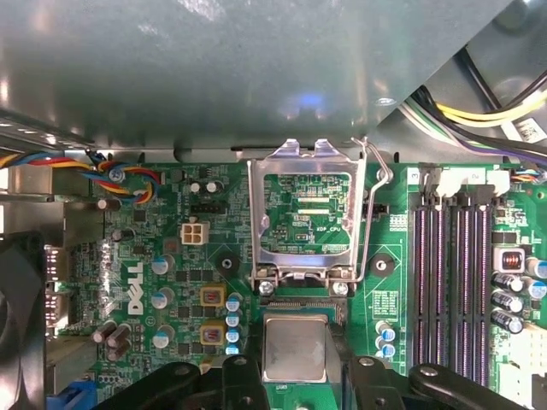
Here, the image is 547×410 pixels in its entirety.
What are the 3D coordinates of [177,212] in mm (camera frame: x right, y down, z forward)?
(-47, 1, 166)

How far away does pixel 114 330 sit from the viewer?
162 millimetres

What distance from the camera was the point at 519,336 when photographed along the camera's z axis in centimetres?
15.3

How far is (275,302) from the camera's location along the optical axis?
16.1 cm

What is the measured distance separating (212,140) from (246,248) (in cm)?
5.4

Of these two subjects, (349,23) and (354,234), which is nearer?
(349,23)

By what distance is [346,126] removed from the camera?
0.126 metres

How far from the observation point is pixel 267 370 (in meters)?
0.157

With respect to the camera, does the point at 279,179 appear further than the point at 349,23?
Yes

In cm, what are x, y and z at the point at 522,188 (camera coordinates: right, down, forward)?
(11.9, -1.0, 16.0)

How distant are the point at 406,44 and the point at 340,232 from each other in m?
0.111

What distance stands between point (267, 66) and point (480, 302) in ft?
0.486

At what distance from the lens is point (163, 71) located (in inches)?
2.96

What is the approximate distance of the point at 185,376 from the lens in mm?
101

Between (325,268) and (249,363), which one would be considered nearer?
(249,363)

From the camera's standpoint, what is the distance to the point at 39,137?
14.2 centimetres

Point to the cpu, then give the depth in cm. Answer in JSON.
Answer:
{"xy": [296, 342], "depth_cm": 15.7}

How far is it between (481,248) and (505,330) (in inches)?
1.73
